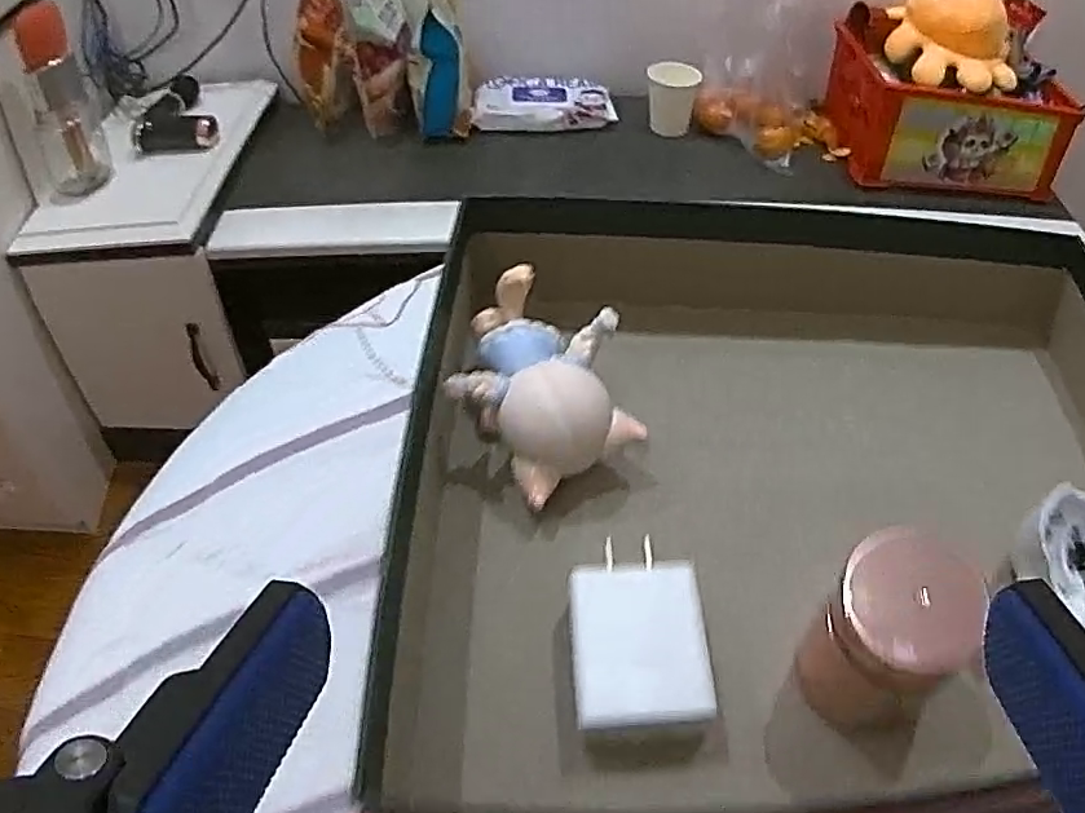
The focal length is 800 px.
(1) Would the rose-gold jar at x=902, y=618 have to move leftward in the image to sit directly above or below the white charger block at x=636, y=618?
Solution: yes
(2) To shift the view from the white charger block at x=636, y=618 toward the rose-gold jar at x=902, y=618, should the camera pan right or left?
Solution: right
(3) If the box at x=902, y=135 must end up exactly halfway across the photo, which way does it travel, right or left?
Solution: left
